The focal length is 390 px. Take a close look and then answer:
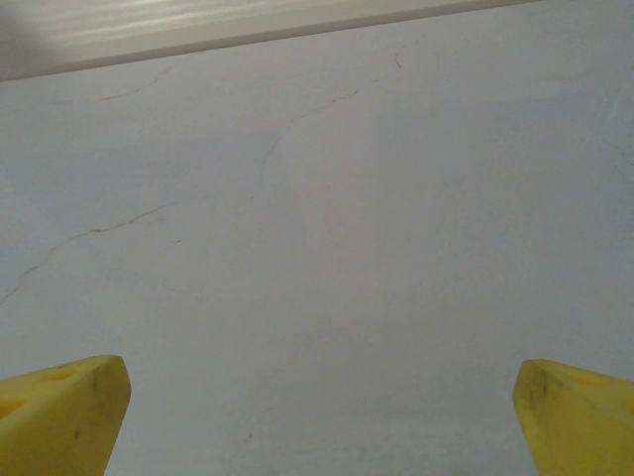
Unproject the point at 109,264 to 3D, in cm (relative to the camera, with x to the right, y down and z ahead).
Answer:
(-11.7, 1.5, 22.0)

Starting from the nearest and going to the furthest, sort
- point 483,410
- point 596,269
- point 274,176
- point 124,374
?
point 124,374 < point 483,410 < point 596,269 < point 274,176

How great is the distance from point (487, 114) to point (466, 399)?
0.19m

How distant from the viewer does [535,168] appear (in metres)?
0.22

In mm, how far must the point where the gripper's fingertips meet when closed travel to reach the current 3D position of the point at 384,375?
73

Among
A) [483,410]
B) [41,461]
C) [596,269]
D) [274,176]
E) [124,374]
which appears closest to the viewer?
[41,461]

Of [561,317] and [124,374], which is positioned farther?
[561,317]

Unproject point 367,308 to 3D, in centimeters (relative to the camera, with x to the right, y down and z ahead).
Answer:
(2.4, 3.2, 17.8)

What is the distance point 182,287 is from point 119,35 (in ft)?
1.15

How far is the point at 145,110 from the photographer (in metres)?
0.33

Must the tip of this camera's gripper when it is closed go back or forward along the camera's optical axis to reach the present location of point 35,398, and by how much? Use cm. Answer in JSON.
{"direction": "back", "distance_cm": 2.3}

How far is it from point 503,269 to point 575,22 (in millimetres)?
261

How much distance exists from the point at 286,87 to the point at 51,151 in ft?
0.64

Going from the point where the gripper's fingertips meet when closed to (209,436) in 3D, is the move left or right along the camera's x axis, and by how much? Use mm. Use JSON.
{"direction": "left", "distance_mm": 43}

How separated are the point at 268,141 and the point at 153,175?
8.3cm

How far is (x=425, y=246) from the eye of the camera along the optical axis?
0.20 metres

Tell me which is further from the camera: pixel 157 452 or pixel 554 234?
pixel 554 234

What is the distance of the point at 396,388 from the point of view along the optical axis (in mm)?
154

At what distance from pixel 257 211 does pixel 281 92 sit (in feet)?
0.43

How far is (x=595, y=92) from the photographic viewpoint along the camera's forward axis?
0.825ft

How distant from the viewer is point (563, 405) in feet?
0.25

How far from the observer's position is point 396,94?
0.28 metres

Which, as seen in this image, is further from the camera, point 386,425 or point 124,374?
point 386,425

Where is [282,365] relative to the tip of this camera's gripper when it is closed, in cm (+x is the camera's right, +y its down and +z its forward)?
(-1.5, 2.1, 7.3)

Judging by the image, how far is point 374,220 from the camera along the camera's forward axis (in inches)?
8.31

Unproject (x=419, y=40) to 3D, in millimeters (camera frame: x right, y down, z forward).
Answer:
(90, -170, 332)

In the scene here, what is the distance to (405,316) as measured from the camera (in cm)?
17.3
